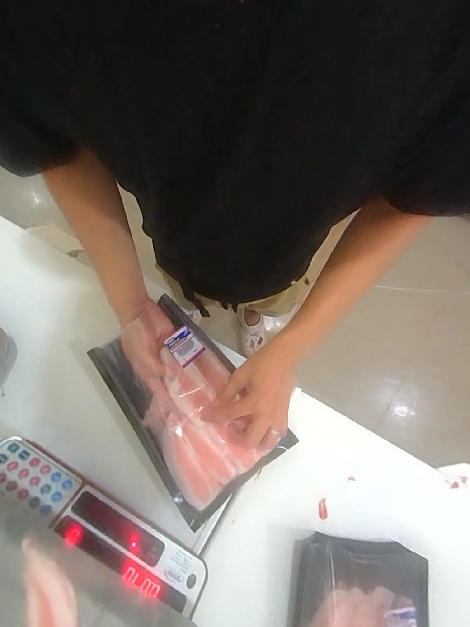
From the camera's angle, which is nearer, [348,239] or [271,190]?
[348,239]

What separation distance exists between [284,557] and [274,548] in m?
0.019

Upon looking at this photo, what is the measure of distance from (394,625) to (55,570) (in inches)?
17.21

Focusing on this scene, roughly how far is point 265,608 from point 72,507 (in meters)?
0.308

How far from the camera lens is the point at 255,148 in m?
0.563

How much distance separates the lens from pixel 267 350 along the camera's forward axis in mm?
421

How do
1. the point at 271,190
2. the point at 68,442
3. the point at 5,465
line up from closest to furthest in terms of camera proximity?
the point at 5,465 → the point at 68,442 → the point at 271,190

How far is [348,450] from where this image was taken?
47.3 centimetres

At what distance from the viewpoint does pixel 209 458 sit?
43.9cm

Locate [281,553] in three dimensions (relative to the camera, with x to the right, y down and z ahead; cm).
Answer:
(6.7, 35.2, 44.1)

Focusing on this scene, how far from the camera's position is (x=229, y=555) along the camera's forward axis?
44.0 centimetres

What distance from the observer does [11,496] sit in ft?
1.289

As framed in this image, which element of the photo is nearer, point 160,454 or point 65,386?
point 160,454

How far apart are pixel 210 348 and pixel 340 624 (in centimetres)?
41.2

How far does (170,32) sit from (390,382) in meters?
1.584

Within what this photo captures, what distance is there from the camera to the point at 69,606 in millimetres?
333

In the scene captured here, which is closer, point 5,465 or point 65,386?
point 5,465

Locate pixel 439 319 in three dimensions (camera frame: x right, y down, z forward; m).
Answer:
(1.008, 0.031, 1.546)

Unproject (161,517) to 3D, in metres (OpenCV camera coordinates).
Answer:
(-0.107, 0.297, 0.436)

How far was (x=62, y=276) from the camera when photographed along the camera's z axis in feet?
1.789

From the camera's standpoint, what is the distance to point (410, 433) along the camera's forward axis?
1466 millimetres

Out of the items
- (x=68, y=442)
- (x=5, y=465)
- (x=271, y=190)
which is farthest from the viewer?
(x=271, y=190)

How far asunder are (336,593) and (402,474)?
0.630 feet
